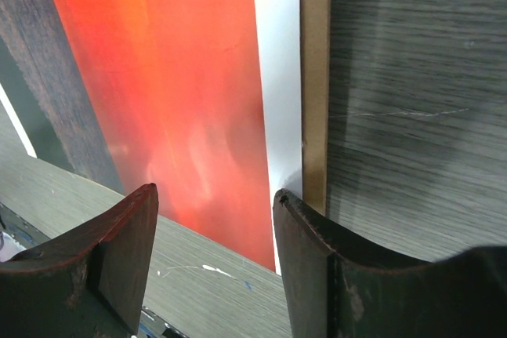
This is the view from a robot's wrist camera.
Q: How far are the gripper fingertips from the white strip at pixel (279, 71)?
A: 0.059 meters
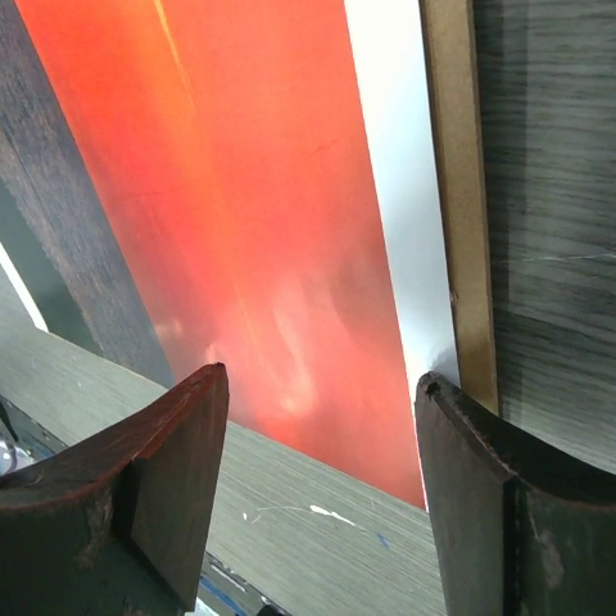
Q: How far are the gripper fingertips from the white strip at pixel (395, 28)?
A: 0.086 meters
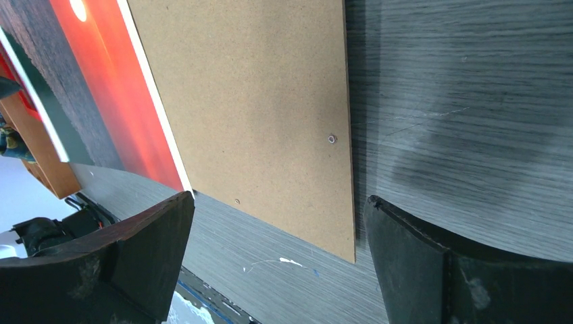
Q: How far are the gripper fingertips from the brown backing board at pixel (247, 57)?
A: 0.089 meters
